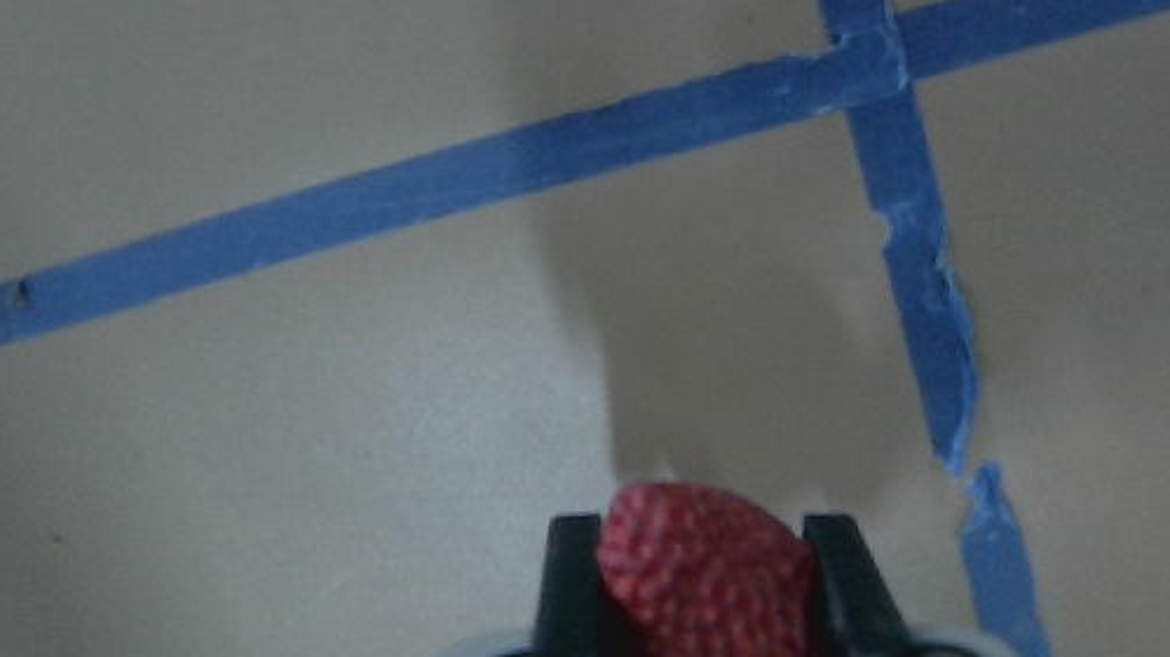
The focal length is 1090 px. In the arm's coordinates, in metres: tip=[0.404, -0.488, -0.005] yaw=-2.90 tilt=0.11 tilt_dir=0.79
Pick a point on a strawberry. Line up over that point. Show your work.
Strawberry: pixel (706, 576)
Spot straight below the gripper: (702, 583)
Error right in the image ≈ 0.001 m
Error up in the image ≈ 0.014 m
Image right, in the arm's axes = (cos(yaw), sin(yaw)) = (cos(-2.90), sin(-2.90)) = (-0.971, -0.239)
Image up, in the arm's axes = (-sin(yaw), cos(yaw)) = (0.239, -0.971)
Move = error right × image right + error up × image up = 0.001 × (-0.971, -0.239) + 0.014 × (0.239, -0.971) = (0.002, -0.014) m
Goal = tip + move = (0.404, -0.488) + (0.002, -0.014) = (0.406, -0.502) m
Distance to move = √(0.002² + (-0.014)²) = 0.014 m
Lined up before the move (within 0.02 m)? 0.014 < 0.02, so yes
